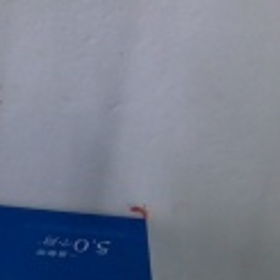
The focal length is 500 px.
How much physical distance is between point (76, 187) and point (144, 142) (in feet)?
0.141

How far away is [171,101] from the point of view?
0.796 ft

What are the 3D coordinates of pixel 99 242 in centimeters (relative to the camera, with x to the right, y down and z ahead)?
(-2.0, 4.8, 24.2)

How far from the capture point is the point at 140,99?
241 mm

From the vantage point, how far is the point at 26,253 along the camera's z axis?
8.91 inches

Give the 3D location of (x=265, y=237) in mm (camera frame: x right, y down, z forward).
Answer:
(68, 52, 277)

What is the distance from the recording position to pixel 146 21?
0.744 feet

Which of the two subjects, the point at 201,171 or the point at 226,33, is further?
the point at 201,171

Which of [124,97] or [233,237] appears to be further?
[233,237]

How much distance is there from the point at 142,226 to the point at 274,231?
73 millimetres

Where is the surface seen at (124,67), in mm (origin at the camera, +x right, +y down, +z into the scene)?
(-8, -35, 235)

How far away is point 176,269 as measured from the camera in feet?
0.924

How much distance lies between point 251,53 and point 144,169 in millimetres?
79

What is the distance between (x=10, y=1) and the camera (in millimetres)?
220

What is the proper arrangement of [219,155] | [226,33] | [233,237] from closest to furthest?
[226,33], [219,155], [233,237]

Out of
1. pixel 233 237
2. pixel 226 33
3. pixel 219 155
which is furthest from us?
pixel 233 237

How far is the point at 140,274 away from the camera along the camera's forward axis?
0.225 metres

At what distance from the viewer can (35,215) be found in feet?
0.842

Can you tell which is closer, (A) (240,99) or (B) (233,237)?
(A) (240,99)

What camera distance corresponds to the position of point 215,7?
0.226m

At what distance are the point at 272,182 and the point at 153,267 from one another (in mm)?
79

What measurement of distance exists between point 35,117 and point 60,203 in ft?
0.162

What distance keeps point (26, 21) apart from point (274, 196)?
15.5 centimetres
